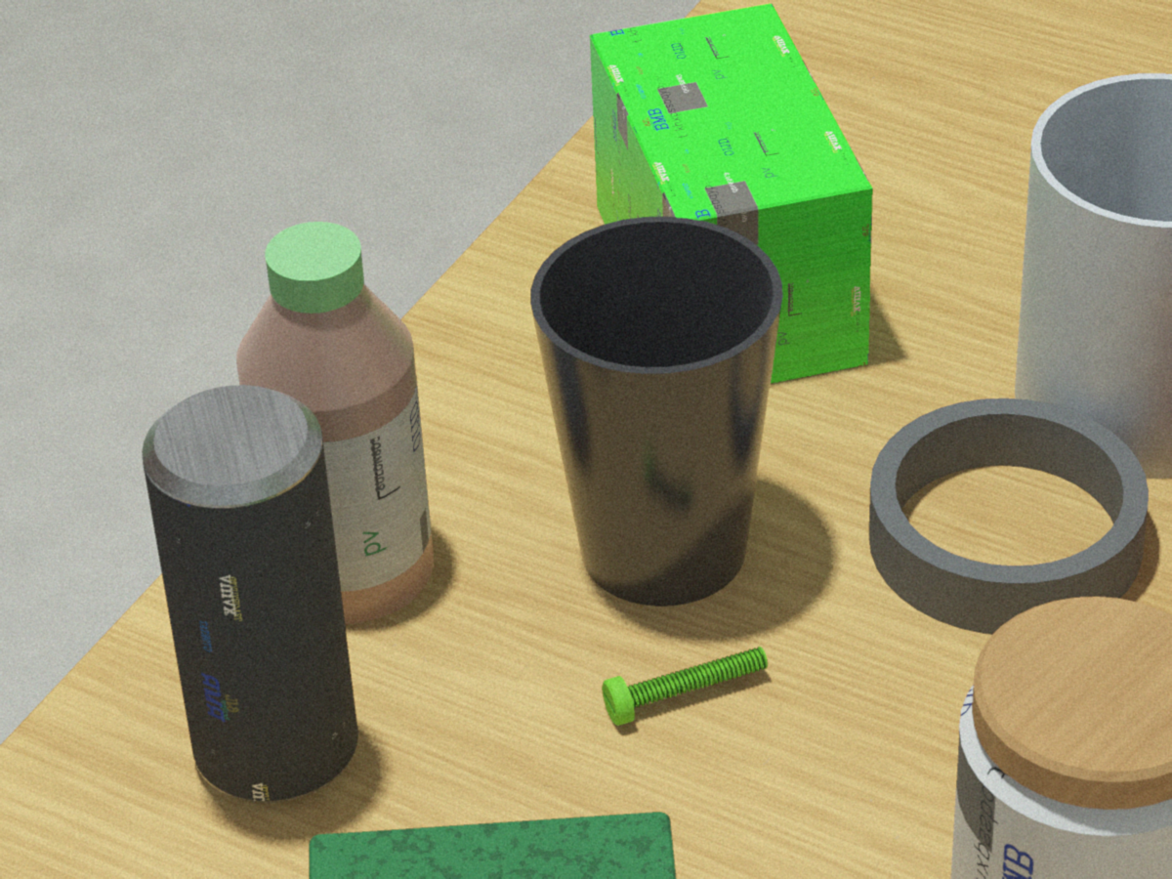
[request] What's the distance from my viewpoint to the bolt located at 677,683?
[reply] around 1022mm
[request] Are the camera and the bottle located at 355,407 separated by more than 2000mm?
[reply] no
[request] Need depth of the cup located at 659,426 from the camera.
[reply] around 998mm
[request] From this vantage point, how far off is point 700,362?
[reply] around 983mm
